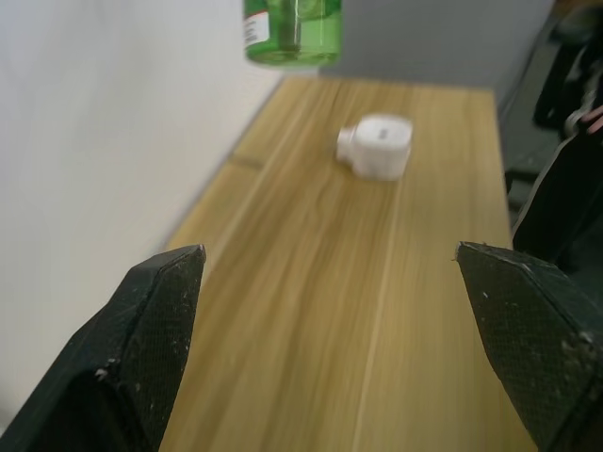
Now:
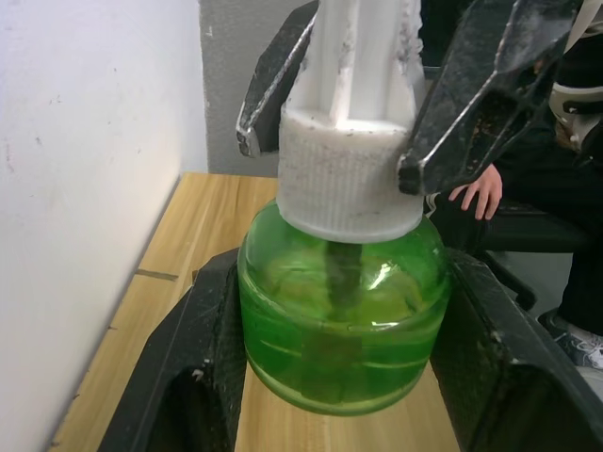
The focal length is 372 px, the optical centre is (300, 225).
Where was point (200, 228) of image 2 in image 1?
[292, 126]
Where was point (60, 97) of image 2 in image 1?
out of view
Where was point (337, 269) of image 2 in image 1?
out of view
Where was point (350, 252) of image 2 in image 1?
out of view
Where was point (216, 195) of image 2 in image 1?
[314, 97]
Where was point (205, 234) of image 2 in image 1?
[297, 132]
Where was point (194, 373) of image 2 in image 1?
on the gripper
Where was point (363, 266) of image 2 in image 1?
out of view
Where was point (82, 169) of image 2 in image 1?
[174, 43]
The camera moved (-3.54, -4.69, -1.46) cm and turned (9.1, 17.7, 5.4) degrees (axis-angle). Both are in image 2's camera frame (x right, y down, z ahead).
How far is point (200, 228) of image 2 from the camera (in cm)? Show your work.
In image 1: (292, 126)
Lens distortion: small
Corrected for the turn = (292, 126) rotated by (-9.1, -17.7, -5.4) degrees = (167, 190)
Disparity in y = 190 − 228 = -38 px
Pixels from centre = 190 − 225 = -35 px
Depth = (focal length × move down − pixels from centre × move ahead) / disparity = (372 × (-4.69) − (-35) × (-1.46)) / (-38) = (-1744.68 − 51.1) / (-38) = -1795.78 / (-38) = 47.3 cm
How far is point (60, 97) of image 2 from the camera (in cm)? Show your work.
In image 1: out of view, so can't triangulate
Depth by eye ≈ 26.3 cm
